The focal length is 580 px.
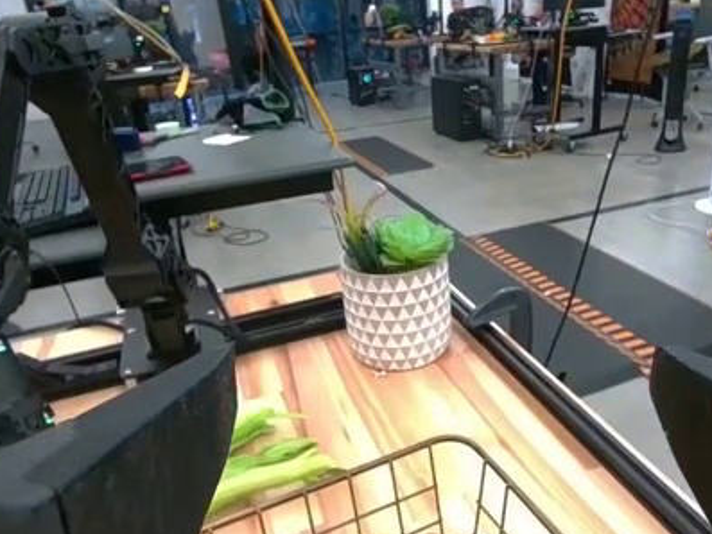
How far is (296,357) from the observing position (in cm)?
73.4

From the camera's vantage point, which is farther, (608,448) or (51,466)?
(608,448)

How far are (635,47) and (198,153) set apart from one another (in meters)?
4.575

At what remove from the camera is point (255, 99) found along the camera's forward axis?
4.674ft

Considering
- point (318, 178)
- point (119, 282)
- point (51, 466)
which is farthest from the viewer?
point (318, 178)

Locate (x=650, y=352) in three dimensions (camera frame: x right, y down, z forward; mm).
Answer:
(1041, 301, 1971)

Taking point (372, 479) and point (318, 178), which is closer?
point (372, 479)

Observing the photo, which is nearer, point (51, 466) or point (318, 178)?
point (51, 466)

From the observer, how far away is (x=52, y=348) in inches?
31.95

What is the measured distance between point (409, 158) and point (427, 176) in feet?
1.879

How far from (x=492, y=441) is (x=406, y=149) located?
4537mm

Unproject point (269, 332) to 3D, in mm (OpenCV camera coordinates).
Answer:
(-111, 85, 770)

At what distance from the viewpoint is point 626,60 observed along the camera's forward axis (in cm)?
471.1

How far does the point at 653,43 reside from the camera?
14.993 feet

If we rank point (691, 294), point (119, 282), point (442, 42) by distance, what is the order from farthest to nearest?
point (442, 42) > point (691, 294) > point (119, 282)

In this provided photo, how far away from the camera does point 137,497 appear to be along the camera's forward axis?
0.239 feet

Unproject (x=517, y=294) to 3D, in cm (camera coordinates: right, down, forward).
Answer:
(20.9, 3.6, 73.6)

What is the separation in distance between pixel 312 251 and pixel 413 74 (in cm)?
360.6

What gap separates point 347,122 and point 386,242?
523.9 cm

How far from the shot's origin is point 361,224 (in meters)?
0.667

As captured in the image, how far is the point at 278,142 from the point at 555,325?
141.4cm

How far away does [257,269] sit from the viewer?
117.79 inches

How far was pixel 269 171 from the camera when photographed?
1033mm
